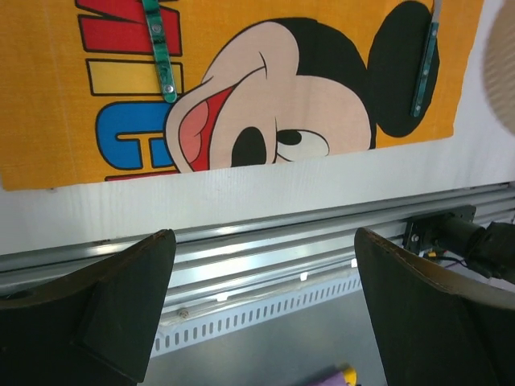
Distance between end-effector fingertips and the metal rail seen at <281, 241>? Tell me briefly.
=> Close to 25 cm.
